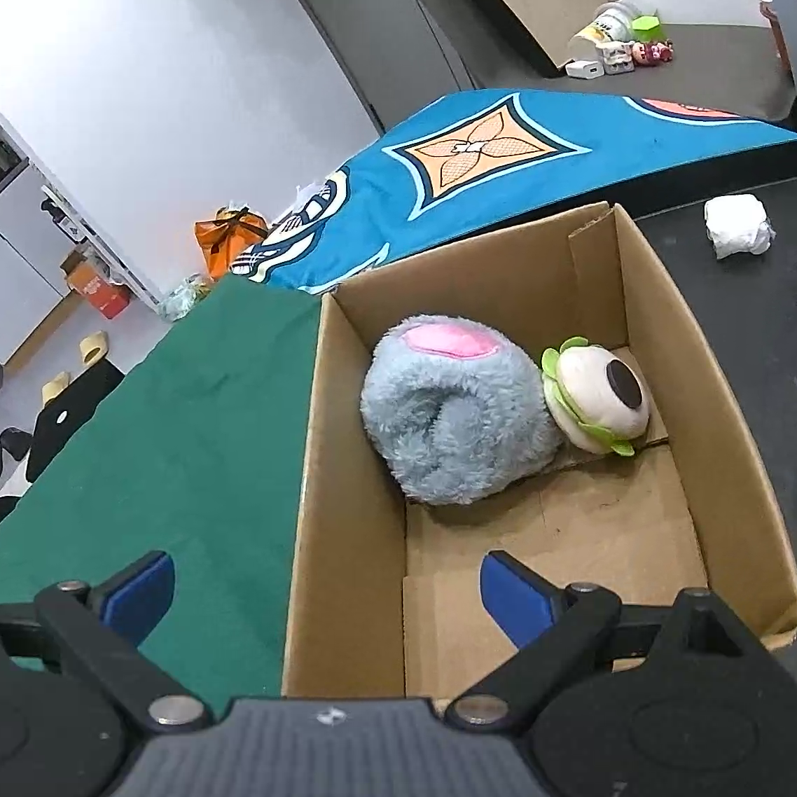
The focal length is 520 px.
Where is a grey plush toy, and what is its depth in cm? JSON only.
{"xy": [454, 412], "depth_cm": 21.3}
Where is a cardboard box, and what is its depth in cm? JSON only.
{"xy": [389, 614], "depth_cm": 21.8}
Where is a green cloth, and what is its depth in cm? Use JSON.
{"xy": [190, 459], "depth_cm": 41.7}
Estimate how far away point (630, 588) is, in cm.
18.8
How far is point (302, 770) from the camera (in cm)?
4.8
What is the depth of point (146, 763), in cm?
4.7
